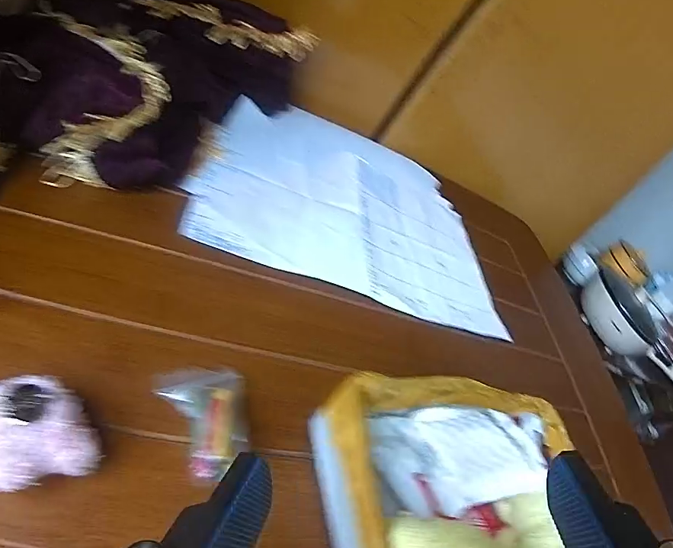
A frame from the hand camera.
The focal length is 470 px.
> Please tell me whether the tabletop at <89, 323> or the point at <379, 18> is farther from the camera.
point at <379, 18>
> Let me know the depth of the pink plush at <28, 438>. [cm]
15.2
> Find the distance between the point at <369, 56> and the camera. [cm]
52.7
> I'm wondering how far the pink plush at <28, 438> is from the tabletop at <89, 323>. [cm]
8.8
